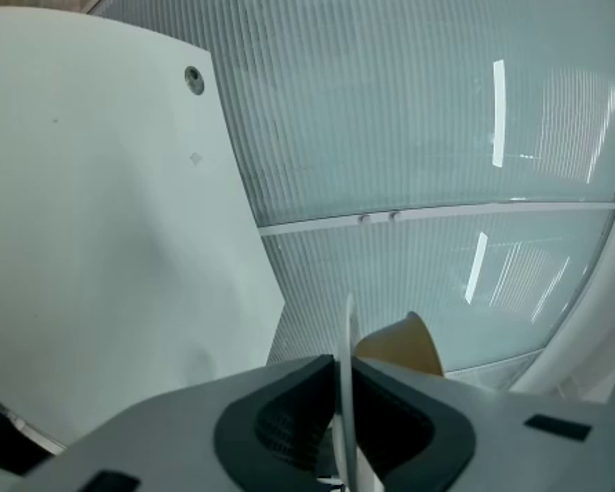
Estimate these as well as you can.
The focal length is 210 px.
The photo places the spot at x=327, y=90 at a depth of 0.507m.
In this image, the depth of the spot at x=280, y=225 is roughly 0.698m.
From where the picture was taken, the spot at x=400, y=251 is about 0.707m away.
